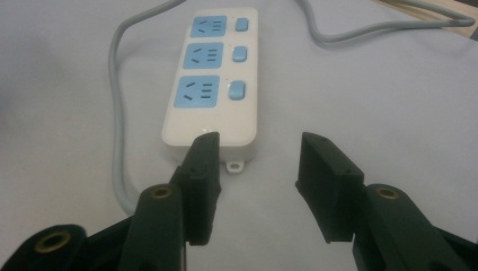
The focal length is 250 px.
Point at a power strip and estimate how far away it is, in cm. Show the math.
Pixel: (218, 85)
Edge pixels: (173, 88), (256, 90)
Span in the image = sqrt((256 - 173)^2 + (90 - 88)^2) = 83 px
Actual span: about 6.9 cm
Depth = focal length * actual span / span in the image = 250 * 6.9 / 83 = 20.8 cm
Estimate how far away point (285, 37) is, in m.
0.268
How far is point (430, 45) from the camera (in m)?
0.248
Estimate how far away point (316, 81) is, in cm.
23.4
